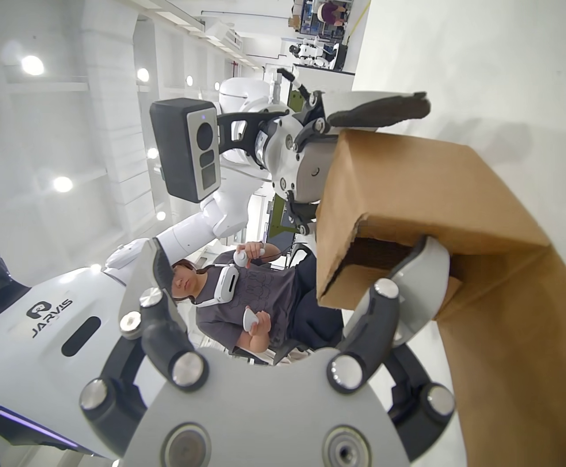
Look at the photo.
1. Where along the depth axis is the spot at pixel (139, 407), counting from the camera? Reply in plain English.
0.059 m, roughly.
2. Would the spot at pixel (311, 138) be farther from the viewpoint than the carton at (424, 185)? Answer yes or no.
Yes.
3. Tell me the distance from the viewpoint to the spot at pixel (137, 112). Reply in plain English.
Close to 4.474 m.
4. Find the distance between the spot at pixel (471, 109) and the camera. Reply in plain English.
Looks like 0.121 m.
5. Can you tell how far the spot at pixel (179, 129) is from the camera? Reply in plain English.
The depth is 0.132 m.
